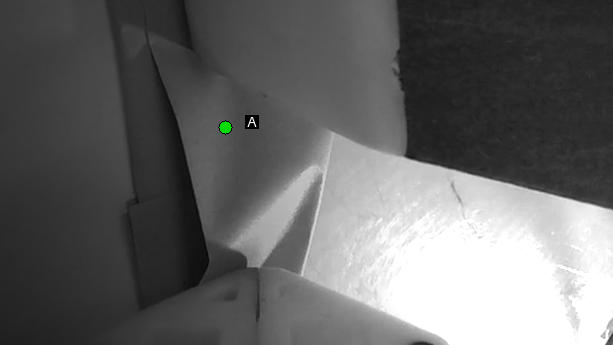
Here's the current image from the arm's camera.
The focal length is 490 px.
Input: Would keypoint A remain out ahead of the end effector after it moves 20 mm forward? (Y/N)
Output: N
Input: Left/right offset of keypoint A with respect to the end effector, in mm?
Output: left: 6
